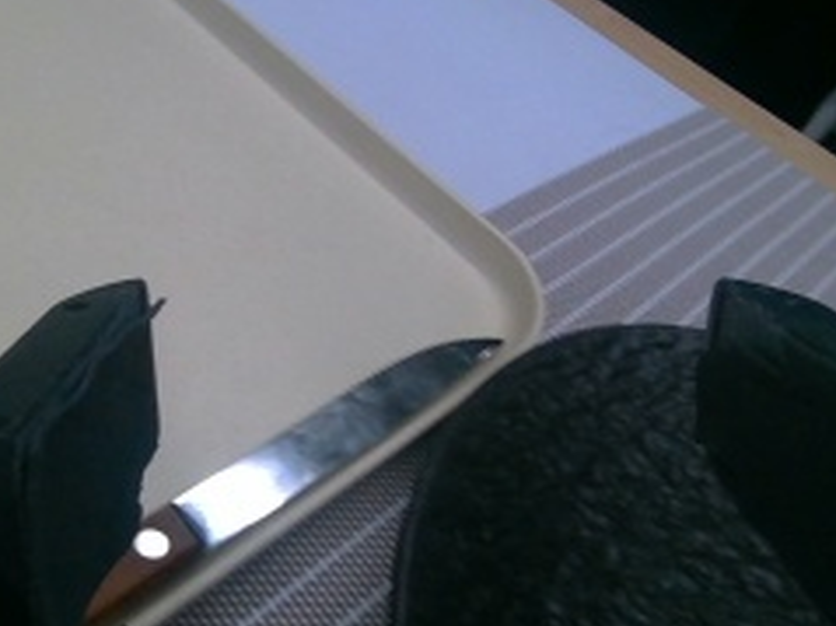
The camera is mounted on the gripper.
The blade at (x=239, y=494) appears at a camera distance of 17 cm.
